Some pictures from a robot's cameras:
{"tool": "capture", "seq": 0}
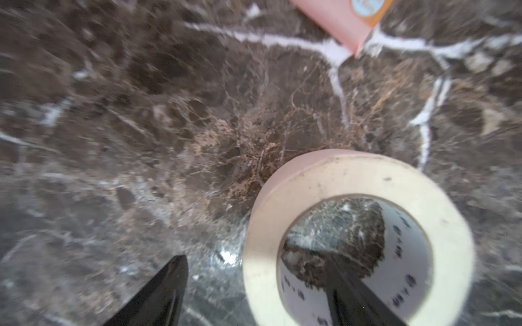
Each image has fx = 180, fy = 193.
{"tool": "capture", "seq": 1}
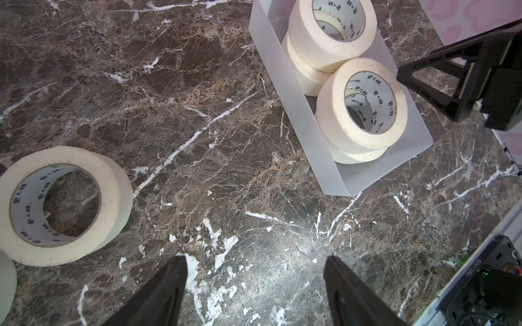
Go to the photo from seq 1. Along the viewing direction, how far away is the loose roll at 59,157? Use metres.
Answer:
Maybe 0.193 m.
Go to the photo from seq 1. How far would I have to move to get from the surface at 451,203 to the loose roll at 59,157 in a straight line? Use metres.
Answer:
They're about 0.593 m apart.
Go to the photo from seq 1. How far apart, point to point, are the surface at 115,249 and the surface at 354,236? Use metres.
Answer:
My estimate is 0.335 m.
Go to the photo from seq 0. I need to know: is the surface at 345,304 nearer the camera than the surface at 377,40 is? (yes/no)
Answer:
Yes.
